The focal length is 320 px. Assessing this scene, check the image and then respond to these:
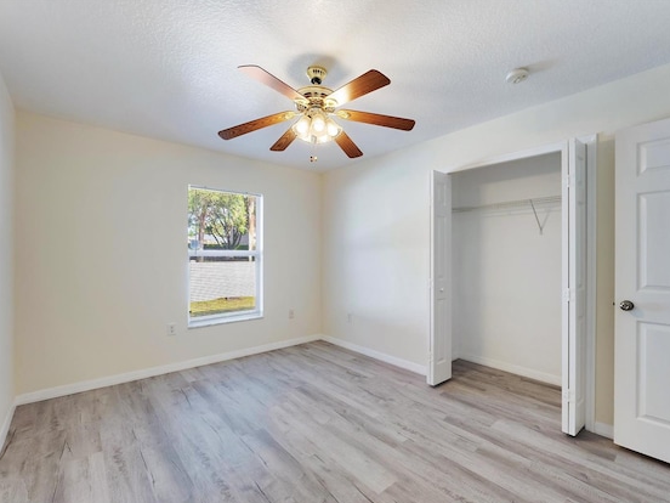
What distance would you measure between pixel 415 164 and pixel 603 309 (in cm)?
223

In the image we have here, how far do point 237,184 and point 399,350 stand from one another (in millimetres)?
2882

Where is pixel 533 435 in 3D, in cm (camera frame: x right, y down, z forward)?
(143, 132, 226)

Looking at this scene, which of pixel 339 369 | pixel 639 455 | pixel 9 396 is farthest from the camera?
pixel 339 369

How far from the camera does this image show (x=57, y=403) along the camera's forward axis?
2.89 metres

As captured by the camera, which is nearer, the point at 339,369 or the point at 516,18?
the point at 516,18

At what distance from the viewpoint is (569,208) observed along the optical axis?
7.44 ft

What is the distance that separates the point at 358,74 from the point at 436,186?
139 cm

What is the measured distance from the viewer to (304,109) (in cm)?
213

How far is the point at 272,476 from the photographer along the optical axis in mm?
1921

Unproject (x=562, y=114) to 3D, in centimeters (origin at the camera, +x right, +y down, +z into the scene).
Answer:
(183, -110, 254)

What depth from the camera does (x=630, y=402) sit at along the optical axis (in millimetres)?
2048

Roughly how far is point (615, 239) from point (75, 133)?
461 cm

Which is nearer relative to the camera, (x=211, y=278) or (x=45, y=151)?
(x=45, y=151)

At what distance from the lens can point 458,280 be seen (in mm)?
3952

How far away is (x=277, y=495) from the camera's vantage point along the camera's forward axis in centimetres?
177

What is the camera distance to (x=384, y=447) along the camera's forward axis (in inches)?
85.7

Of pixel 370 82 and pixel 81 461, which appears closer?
pixel 370 82

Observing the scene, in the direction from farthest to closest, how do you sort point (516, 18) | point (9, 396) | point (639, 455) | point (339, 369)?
point (339, 369) > point (9, 396) > point (639, 455) > point (516, 18)

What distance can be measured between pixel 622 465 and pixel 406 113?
2942 mm

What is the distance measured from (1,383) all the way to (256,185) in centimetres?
299

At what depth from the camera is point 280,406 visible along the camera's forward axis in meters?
2.79

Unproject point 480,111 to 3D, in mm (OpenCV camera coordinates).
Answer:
(1279, -1230, 2799)
